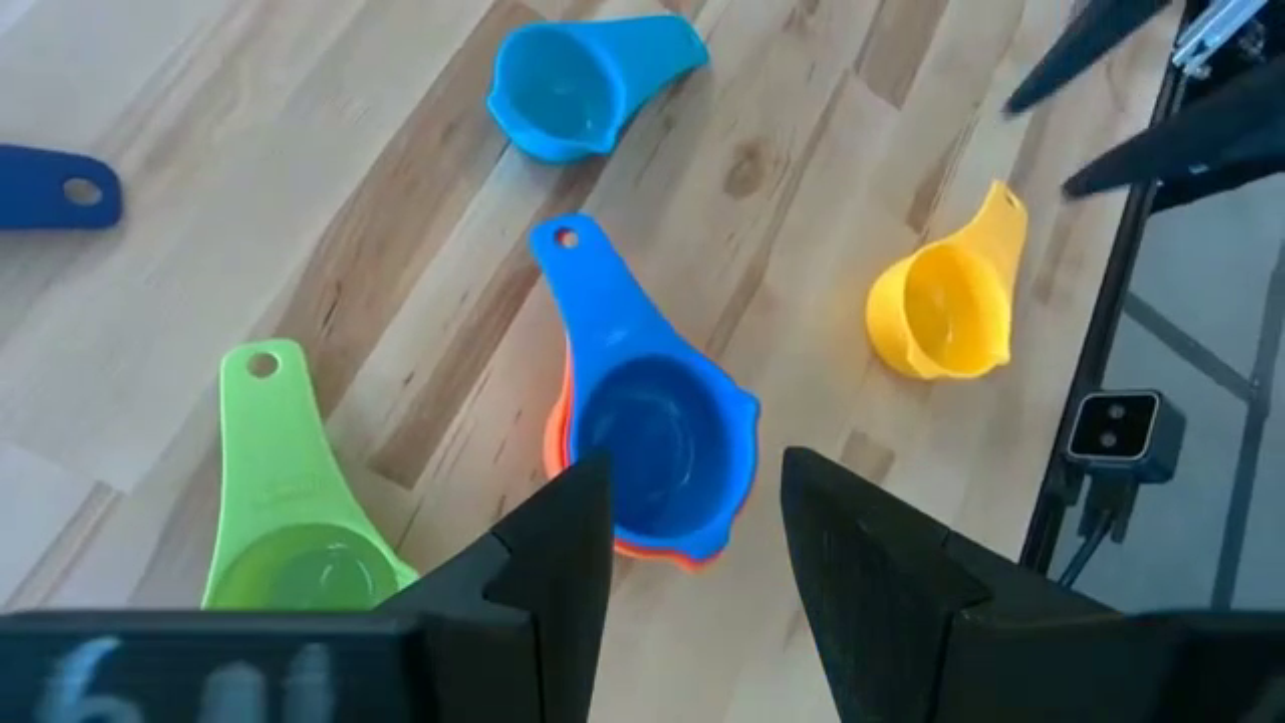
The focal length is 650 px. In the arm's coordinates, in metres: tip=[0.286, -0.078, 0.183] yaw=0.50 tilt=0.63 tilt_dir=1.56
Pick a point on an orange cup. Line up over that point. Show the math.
Orange cup: pixel (559, 428)
Spot straight below the gripper: (525, 490)
Error right in the image ≈ 0.004 m
Error up in the image ≈ 0.023 m
Image right, in the arm's axes = (cos(yaw), sin(yaw)) = (cos(0.50), sin(0.50)) = (0.878, 0.479)
Image up, in the arm's axes = (-sin(yaw), cos(yaw)) = (-0.479, 0.878)
Move = error right × image right + error up × image up = 0.004 × (0.878, 0.479) + 0.023 × (-0.479, 0.878) = (-0.008, 0.022) m
Target = tip + move = (0.286, -0.078) + (-0.008, 0.022) = (0.278, -0.056) m
Length of the move = √((-0.008)² + 0.022²) = 0.023 m
Lined up before moving (within 0.02 m)? 0.023 ≥ 0.02, so no
